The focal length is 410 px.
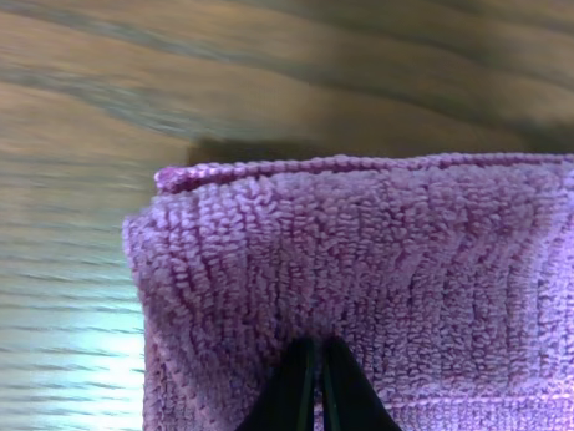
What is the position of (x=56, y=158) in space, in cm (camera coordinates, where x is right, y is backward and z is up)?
(-5.1, -9.3, 1.3)

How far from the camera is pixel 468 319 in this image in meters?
0.09

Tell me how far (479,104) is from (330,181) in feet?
0.15

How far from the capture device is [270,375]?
7.5 centimetres

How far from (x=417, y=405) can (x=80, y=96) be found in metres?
0.10

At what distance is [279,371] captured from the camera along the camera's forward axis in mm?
77

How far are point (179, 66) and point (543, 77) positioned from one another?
0.09 metres

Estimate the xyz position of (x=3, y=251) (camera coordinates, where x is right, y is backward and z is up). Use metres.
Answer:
(-0.063, -0.093, -0.008)

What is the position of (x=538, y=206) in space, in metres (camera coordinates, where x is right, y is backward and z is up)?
(0.057, -0.087, 0.002)

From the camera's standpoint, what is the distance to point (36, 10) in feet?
0.30

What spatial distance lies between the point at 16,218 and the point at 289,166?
0.06 metres

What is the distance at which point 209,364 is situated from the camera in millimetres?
90

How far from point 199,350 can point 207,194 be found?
34mm

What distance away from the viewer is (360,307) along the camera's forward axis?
91 mm

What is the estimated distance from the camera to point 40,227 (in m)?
0.09

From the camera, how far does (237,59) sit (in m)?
0.09

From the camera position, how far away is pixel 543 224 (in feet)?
0.29
